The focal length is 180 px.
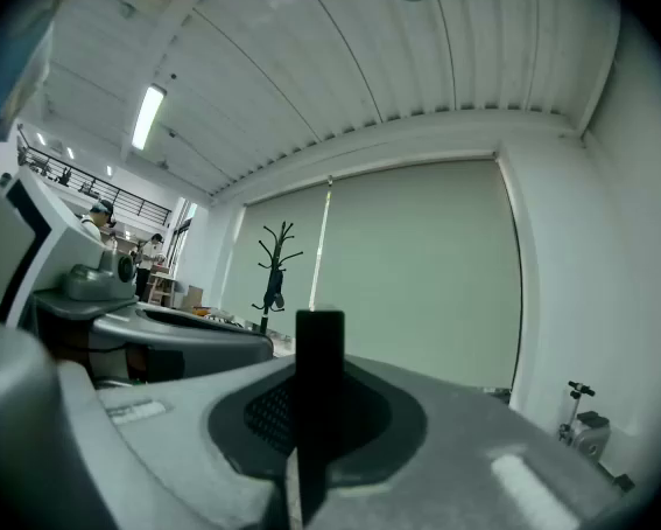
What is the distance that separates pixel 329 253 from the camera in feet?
5.83

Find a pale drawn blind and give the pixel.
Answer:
(415, 269)

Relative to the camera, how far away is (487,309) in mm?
1014

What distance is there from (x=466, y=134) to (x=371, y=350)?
2.10 m

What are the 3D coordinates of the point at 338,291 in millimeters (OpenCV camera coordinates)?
(76, 245, 1625)

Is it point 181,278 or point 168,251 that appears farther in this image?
point 168,251

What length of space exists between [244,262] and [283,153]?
164.3 cm

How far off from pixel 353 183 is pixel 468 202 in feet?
3.79

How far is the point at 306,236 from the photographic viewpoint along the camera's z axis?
1.98 metres

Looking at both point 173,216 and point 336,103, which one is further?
point 173,216

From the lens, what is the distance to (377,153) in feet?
5.31

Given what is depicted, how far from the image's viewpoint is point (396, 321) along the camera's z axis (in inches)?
51.87

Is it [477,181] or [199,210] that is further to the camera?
[199,210]

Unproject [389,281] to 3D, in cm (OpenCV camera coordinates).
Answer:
(49.4, 14.1, 142.2)

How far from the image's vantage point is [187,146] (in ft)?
6.04

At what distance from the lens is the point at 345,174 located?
1.89 m

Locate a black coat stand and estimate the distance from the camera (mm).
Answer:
(273, 271), 1338 mm

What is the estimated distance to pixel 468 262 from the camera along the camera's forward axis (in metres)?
1.16

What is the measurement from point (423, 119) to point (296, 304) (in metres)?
2.25
